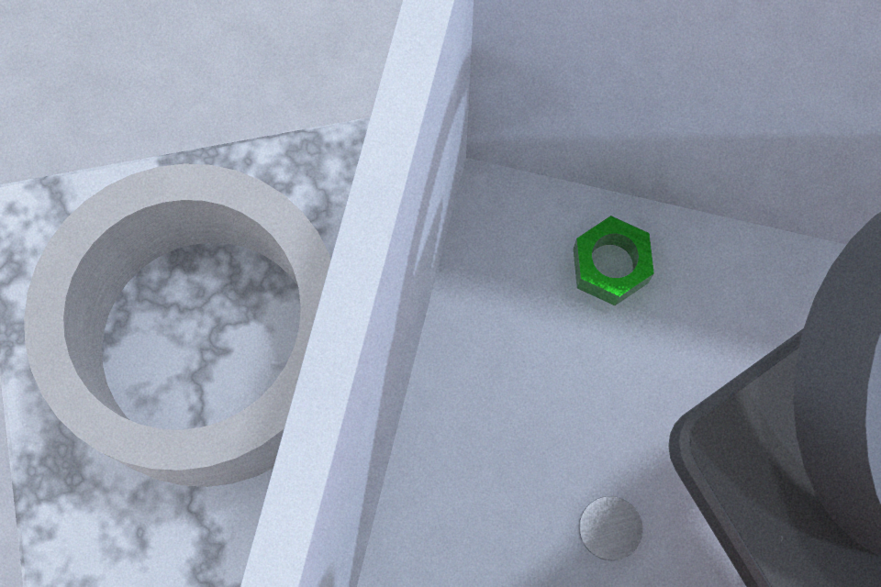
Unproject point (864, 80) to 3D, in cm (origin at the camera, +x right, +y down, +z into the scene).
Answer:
(11.4, -5.7, 34.3)

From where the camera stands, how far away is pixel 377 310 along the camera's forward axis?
29.6 centimetres

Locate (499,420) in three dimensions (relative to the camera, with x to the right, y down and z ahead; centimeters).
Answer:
(2.1, 4.4, 44.6)

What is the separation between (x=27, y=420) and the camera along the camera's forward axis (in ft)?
1.476

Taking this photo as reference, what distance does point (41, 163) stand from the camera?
1342mm

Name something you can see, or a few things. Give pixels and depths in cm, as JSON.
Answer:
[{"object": "nut", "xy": [626, 241], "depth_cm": 45.4}]

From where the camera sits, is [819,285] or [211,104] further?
[211,104]

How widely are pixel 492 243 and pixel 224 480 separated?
0.126m

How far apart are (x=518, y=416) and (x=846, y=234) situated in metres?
0.133

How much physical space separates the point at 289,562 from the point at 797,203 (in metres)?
0.242

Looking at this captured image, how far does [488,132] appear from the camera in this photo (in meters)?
0.443

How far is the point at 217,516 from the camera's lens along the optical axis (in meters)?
0.441

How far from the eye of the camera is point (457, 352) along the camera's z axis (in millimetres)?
453

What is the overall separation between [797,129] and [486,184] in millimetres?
125

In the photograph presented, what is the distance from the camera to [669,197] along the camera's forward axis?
0.460 metres

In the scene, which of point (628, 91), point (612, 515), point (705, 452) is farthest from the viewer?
point (612, 515)

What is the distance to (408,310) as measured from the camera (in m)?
0.380

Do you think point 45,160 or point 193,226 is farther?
point 45,160
